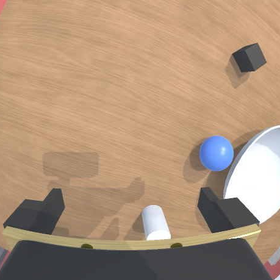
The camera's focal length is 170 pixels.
**Relative to where the hand is now, is the cube left or right? Return JSON.**
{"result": "right"}

**What's the along-axis gap between the gripper tips and the ball? Answer in cm. Return JSON.**
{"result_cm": 8.3}

**need to line up on the cylinder, how much each way
Answer in cm. Return JSON. Positive means right and up.**
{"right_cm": 3.1, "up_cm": -9.3}

**How much reach is still needed along the approach axis to get level with the bowl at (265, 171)? Answer in cm. Return JSON.**
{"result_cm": 12.9}

